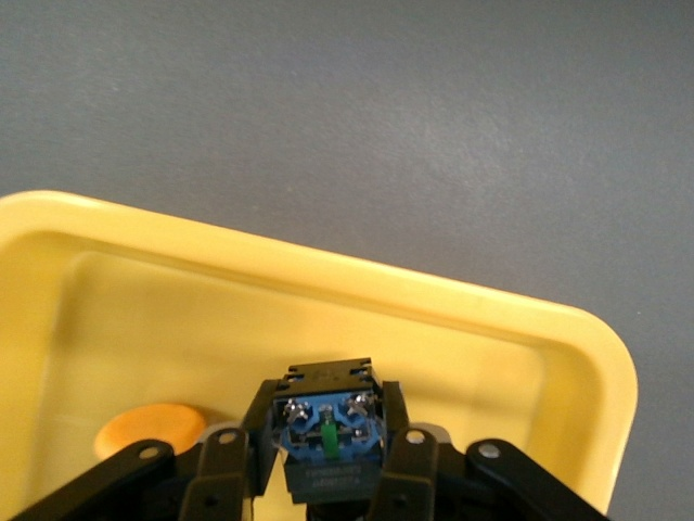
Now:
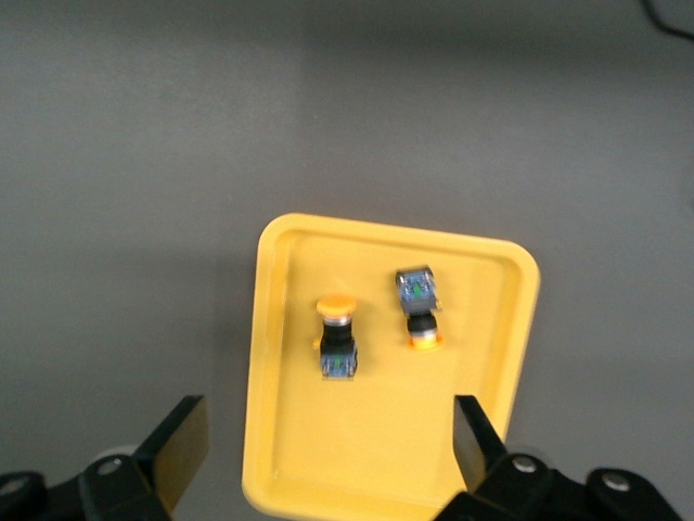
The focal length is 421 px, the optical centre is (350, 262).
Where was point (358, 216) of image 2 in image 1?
[240, 222]
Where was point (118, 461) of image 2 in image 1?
on the gripper
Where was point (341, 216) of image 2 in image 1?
[200, 219]
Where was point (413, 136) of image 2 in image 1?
[378, 58]
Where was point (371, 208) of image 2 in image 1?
[271, 208]
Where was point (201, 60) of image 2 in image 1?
out of view
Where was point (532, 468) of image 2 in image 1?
on the gripper
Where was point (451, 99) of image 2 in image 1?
out of view
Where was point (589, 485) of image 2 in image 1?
on the gripper
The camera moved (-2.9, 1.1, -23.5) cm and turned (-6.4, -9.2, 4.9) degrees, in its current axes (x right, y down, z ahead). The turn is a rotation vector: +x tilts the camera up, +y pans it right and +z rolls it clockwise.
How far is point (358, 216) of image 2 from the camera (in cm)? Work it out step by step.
Match in image 1: (240, 222)
Lens distortion: small
Without the rotation = (240, 222) rotated by (6.4, 9.2, -4.9) degrees = (304, 182)
Disparity in x = 304 - 358 = -54 px
Pixels from centre = 304 - 350 = -46 px
Depth = (focal length · move right - pixels from centre · move ahead) / disparity = (421 · (-2.9) - (-46) · (-23.5)) / (-54) = (-1220.9 - 1081) / (-54) = -2301.9 / (-54) = 42.6 cm
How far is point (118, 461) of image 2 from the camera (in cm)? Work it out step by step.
Match in image 1: it moves with the camera, so can't triangulate
Depth by eye ≈ 10.7 cm
